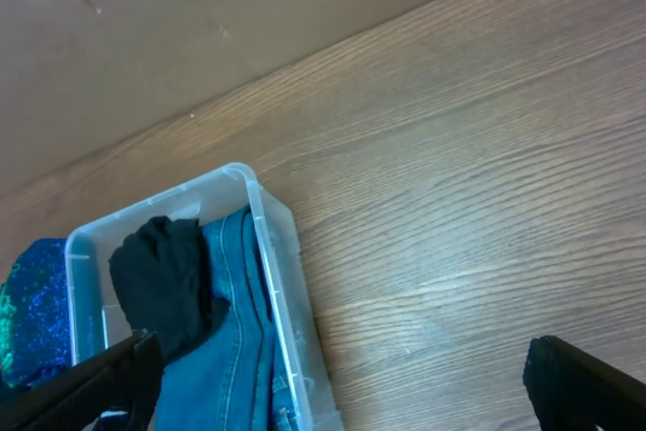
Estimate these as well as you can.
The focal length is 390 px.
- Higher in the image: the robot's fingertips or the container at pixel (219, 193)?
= the container at pixel (219, 193)
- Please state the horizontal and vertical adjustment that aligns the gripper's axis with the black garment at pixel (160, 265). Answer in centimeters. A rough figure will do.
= 22 left / 18 down
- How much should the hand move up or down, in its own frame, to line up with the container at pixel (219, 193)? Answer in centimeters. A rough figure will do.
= 10 down
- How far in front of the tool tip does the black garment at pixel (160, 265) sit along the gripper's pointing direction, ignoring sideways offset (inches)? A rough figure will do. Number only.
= 13
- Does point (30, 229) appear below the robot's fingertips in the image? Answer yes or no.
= no
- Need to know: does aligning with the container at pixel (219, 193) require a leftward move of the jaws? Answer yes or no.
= yes
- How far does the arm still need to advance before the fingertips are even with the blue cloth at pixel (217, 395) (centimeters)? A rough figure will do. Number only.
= 25
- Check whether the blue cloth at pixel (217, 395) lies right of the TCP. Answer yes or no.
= no
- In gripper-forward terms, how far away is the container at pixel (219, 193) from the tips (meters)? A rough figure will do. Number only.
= 0.36
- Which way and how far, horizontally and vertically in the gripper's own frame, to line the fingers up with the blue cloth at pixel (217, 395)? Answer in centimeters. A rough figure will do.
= 15 left / 31 down
